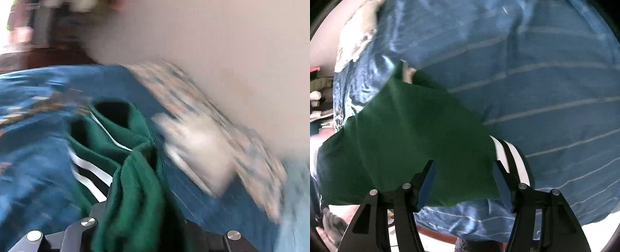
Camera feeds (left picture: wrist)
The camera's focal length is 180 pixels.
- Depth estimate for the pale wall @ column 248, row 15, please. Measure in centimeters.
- 93 cm from the camera.
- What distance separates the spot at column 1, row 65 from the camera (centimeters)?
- Maybe 98 cm.
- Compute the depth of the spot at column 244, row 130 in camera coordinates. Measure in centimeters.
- Looks like 119 cm.
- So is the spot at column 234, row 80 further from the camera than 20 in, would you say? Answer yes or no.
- Yes
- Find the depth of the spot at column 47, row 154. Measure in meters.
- Approximately 0.35 m.
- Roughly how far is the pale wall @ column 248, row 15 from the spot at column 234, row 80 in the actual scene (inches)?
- approx 20 in
